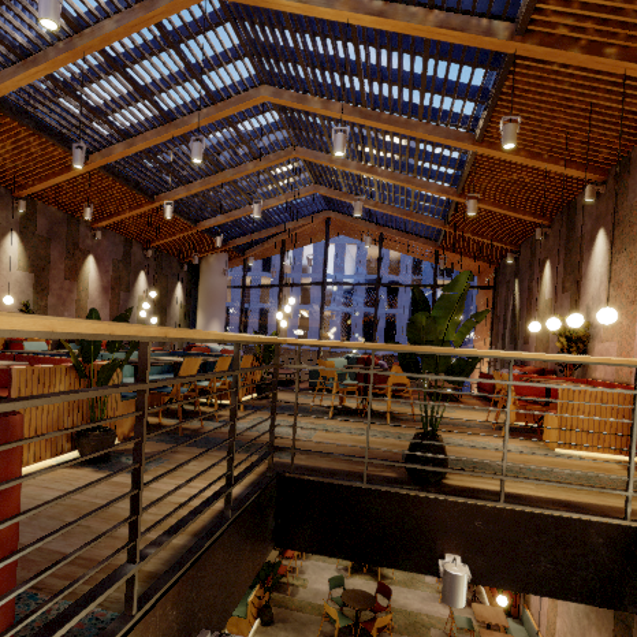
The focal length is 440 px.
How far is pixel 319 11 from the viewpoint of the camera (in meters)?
6.02

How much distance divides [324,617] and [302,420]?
6.52 metres

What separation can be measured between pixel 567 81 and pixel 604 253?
2.84 meters

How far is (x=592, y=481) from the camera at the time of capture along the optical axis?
4131mm

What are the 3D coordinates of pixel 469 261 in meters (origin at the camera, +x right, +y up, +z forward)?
(5.74, 2.12, 17.63)

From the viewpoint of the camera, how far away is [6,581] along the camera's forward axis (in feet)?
3.64

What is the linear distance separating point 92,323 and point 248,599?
9626 millimetres

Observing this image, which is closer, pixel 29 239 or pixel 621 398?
pixel 621 398

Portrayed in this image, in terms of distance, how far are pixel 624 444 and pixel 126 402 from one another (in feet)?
18.3

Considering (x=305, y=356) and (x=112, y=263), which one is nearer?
(x=112, y=263)

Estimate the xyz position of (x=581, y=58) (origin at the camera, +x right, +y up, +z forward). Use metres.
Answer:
(2.93, 2.90, 5.40)

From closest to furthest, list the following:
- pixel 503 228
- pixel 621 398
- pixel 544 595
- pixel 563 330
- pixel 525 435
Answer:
pixel 544 595
pixel 621 398
pixel 525 435
pixel 563 330
pixel 503 228

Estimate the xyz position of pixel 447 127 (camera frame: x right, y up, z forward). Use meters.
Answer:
(2.24, 3.34, 8.22)

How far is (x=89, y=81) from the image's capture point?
7655 mm

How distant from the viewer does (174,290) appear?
1737cm

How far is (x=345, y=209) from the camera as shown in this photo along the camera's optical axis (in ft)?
54.9

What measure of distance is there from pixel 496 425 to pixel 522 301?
621 cm

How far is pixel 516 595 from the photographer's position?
1023cm

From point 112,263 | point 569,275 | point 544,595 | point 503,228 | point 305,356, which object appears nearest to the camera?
point 544,595

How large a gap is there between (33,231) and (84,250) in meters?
1.80

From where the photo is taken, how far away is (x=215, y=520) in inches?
99.9

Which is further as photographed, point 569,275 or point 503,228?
point 503,228

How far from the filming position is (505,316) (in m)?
14.1
